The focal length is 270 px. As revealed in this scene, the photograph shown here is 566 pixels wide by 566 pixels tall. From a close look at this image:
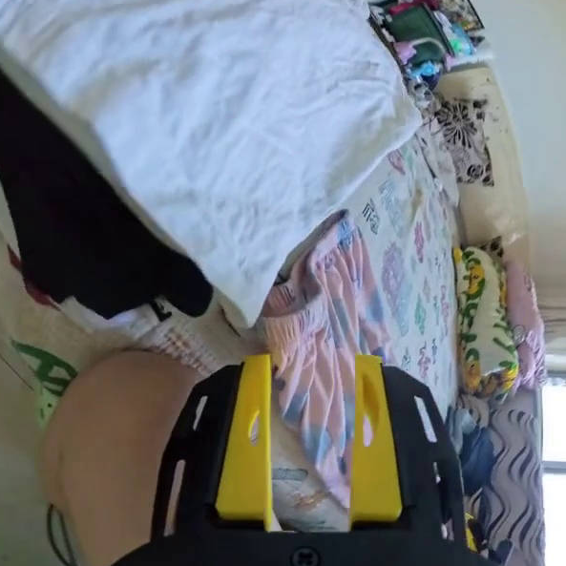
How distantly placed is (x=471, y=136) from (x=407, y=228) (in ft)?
5.24

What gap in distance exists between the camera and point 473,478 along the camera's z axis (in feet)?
2.86

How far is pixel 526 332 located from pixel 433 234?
100.1cm

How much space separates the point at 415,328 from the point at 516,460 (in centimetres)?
127.8

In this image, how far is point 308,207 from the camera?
7.20 inches

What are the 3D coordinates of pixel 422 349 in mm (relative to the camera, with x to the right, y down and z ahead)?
(421, 188, 719)

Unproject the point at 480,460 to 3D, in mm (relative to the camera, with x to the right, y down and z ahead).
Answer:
(1008, 852, 905)

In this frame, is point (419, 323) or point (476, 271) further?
point (476, 271)

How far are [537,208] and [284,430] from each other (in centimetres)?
289.5

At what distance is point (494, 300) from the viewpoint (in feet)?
4.71

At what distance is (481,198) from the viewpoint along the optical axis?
6.379ft

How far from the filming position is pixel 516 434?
1.02 m

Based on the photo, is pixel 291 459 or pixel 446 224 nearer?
pixel 291 459

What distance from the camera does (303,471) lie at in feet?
0.98

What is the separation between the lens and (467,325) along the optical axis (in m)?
1.47

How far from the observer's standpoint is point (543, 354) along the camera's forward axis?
1.23m

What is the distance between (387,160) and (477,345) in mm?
1300

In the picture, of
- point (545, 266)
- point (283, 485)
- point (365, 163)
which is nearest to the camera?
point (365, 163)

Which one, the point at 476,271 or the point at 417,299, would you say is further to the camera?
the point at 476,271

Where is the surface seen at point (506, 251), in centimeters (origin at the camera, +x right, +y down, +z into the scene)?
(204.5, -42.3, 198.2)

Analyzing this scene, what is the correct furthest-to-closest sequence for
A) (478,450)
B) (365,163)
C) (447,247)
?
(447,247) → (478,450) → (365,163)

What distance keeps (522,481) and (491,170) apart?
7.270 ft

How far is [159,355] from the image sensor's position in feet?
0.65
